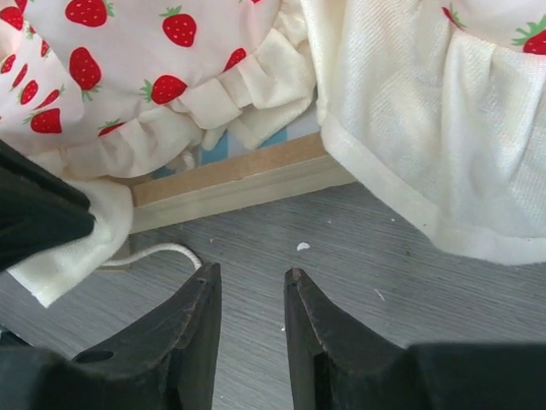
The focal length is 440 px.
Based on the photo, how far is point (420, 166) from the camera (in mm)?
174

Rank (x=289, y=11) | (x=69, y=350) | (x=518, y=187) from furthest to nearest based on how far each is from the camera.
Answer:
(x=69, y=350)
(x=289, y=11)
(x=518, y=187)

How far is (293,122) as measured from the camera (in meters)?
0.241

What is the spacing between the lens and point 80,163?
215 mm

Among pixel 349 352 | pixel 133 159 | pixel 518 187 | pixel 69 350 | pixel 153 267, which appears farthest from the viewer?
pixel 69 350

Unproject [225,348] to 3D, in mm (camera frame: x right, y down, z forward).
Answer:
(-38, 115, 345)

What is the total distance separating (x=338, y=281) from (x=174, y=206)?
13.1 centimetres

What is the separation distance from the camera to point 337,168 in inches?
8.33

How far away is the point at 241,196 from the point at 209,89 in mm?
59

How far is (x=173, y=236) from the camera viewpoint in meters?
0.385

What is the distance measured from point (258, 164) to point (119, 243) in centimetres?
8.6

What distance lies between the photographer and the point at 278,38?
209 millimetres

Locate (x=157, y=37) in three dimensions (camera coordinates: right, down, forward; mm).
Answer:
(-52, -76, 200)

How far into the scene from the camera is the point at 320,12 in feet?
0.612

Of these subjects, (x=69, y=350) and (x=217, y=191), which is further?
(x=69, y=350)

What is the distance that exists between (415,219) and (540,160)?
49 millimetres

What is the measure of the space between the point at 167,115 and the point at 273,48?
61mm

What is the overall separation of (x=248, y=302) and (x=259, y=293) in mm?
12

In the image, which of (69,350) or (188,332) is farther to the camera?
(69,350)

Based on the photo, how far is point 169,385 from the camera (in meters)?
0.063

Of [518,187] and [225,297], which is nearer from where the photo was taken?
[518,187]

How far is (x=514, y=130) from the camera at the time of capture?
0.529 feet

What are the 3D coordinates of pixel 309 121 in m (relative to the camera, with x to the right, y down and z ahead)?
(0.019, -0.044, 0.236)
